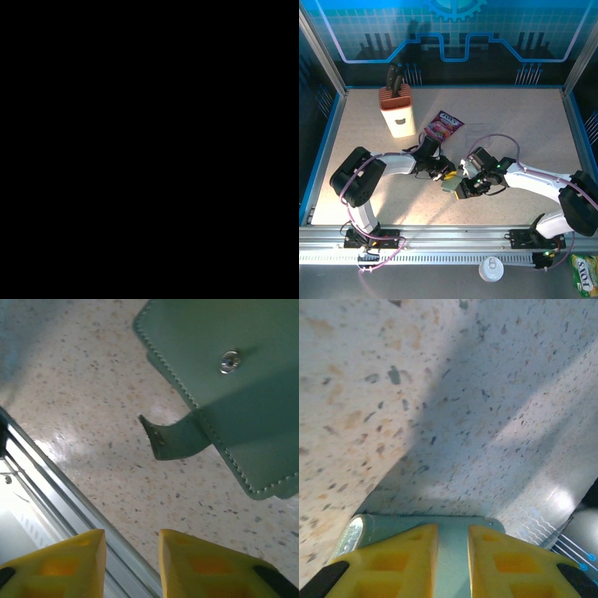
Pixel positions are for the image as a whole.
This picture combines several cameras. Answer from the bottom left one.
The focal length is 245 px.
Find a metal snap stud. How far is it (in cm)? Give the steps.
Position in the image: (230, 359)
Edges: (229, 372), (231, 350)
Size in pixels = sqrt((231 - 229)**2 + (372 - 350)**2) = 22 px
Real size ~ 1.0 cm
Depth = focal length * real size / size in pixels = 245 * 1.0 / 22 = 11.1 cm
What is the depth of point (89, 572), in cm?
6.3
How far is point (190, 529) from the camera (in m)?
0.156
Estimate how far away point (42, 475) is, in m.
0.261
